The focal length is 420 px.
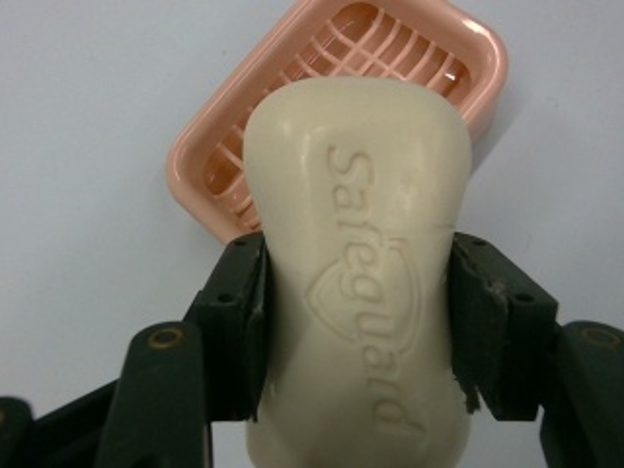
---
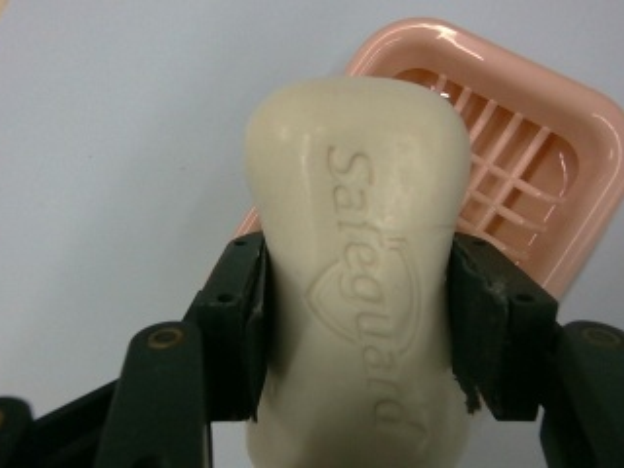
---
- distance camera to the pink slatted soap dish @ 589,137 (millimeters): 112
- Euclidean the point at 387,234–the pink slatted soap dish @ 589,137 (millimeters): 74
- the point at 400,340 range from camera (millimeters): 81
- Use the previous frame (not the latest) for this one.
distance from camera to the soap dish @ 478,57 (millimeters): 149
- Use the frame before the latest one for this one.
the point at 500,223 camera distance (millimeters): 167
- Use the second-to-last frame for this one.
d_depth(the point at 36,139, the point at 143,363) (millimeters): 161
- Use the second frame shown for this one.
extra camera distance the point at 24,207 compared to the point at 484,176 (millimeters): 74
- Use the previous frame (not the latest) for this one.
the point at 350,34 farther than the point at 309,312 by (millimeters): 94
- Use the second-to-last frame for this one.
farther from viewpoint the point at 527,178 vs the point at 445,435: point at 527,178
